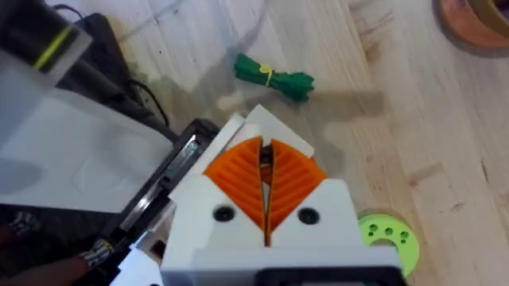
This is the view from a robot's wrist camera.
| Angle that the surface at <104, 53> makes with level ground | 8° |
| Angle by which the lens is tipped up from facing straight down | 11° |
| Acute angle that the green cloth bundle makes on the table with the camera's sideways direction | 21° |
